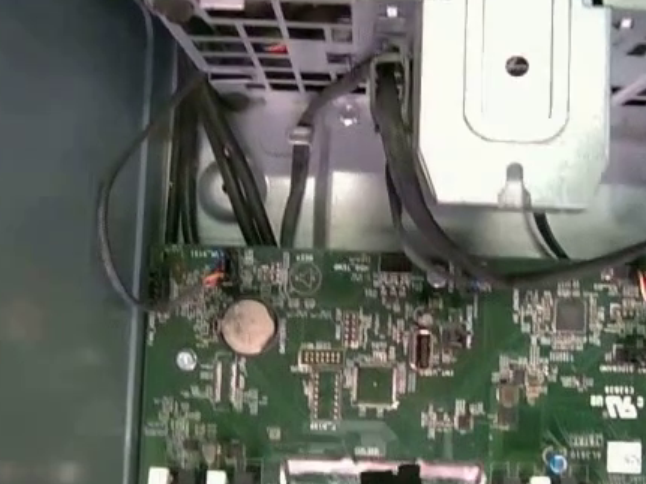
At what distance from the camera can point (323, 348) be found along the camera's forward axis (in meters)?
0.227

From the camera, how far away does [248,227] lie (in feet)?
0.792

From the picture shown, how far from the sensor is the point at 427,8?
14.9 cm

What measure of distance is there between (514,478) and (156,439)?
0.133 meters

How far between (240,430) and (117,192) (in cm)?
9.9

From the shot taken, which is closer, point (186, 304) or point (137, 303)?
point (137, 303)

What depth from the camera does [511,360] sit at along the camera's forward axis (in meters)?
0.223

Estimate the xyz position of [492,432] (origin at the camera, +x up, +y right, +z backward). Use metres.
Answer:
(-0.072, 0.064, -0.221)

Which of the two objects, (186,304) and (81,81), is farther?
(186,304)

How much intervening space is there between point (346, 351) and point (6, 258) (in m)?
0.125

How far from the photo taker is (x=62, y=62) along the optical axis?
164mm

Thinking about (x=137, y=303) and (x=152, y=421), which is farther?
(x=152, y=421)

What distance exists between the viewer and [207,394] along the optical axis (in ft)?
0.750

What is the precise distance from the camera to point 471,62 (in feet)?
0.486

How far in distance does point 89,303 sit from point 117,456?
0.064 metres

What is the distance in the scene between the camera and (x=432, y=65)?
0.148 metres

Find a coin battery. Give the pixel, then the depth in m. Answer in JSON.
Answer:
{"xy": [248, 324], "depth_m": 0.223}

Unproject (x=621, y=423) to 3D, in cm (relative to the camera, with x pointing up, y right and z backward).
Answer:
(-6.9, 11.4, -21.9)
